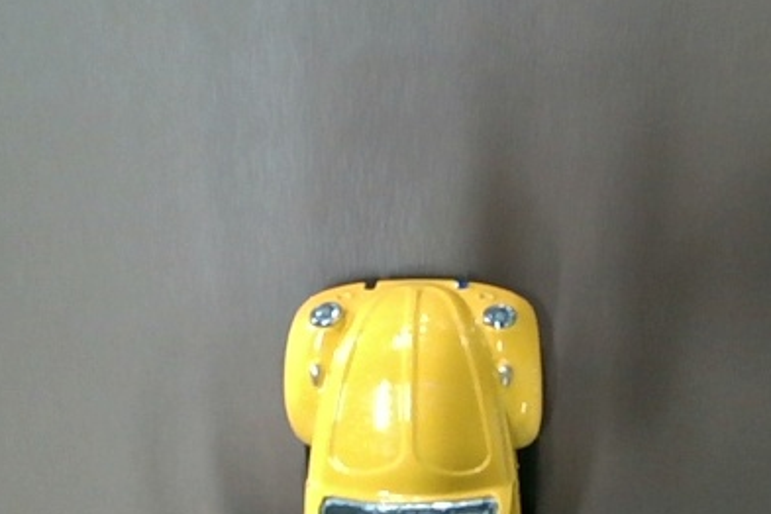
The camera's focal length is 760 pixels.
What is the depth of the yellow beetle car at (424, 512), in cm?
13.1
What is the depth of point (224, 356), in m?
0.153
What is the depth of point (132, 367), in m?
0.154
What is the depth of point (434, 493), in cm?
12.6
